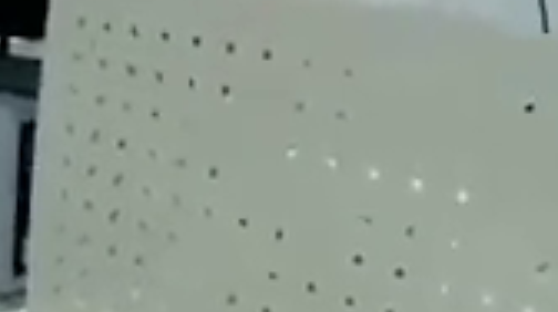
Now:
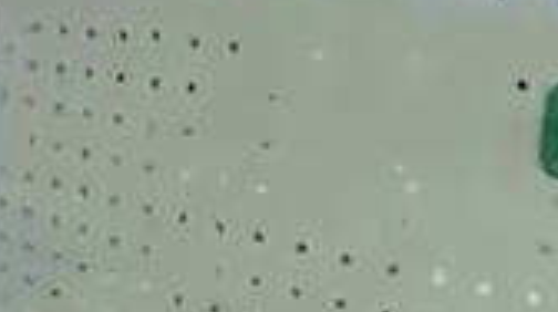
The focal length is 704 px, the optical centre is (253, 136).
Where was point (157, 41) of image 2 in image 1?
[229, 51]
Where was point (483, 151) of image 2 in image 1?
[536, 182]
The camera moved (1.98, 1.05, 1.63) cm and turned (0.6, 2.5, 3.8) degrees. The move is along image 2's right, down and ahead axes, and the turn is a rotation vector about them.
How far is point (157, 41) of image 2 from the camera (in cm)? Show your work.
Match in image 1: (229, 51)
Lens distortion: small
With the camera's turn undone = (229, 51) rotated by (-0.6, -2.5, -3.8) degrees = (193, 61)
Shift in x = 193 - 157 = 36 px
Pixels from centre = 193 - 253 = -60 px
Depth = (focal length × move right - pixels from centre × move ahead) / shift = (704 × 1.98 - (-60) × 1.63) / 36 = (1393.92 - (-97.8)) / 36 = 1491.72 / 36 = 41.4 cm
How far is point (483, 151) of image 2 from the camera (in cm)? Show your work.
Match in image 1: (536, 182)
Lens distortion: too large to triangulate
Depth ≈ 32.2 cm
